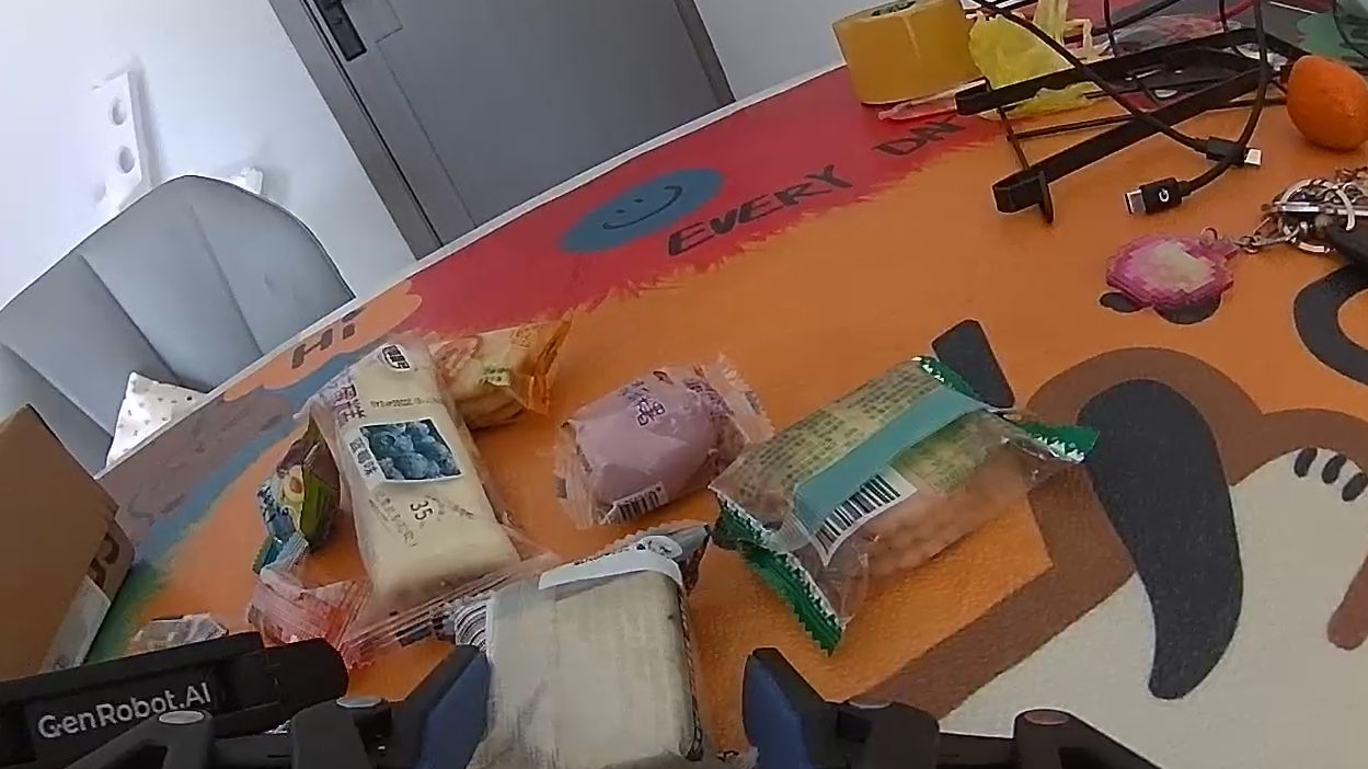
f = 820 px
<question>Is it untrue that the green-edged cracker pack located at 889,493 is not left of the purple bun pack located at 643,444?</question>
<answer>No</answer>
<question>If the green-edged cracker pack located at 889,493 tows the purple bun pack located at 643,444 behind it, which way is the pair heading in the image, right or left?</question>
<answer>Right</answer>
